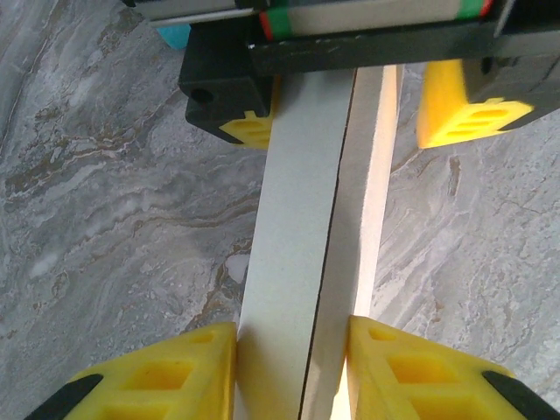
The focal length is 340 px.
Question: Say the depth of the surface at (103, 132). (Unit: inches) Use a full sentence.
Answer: The range from the camera to the surface at (103, 132) is 11.4 in.

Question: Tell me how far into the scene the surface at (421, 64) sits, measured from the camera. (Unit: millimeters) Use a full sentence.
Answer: The surface at (421, 64) sits 220 mm from the camera.

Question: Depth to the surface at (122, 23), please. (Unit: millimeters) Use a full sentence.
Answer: The camera is separated from the surface at (122, 23) by 303 mm.

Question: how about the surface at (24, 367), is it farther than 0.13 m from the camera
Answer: yep

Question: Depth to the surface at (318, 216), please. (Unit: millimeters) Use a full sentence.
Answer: The distance between the lens and the surface at (318, 216) is 86 mm.

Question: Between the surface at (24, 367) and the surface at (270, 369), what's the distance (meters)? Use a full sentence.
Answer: From the surface at (24, 367) to the surface at (270, 369) it is 0.298 m.

